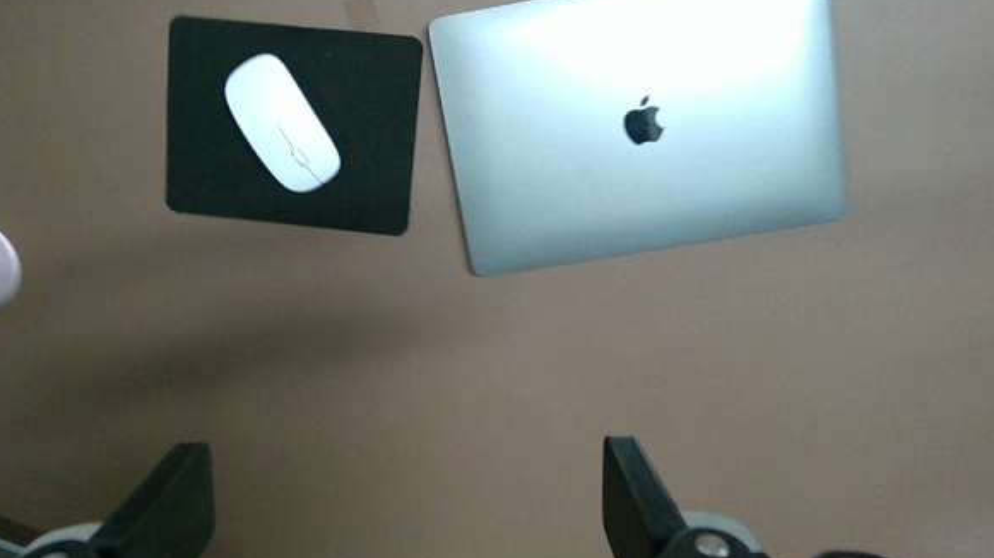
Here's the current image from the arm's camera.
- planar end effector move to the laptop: right by 17.1 cm, then up by 10.3 cm
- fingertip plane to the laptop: 36.5 cm
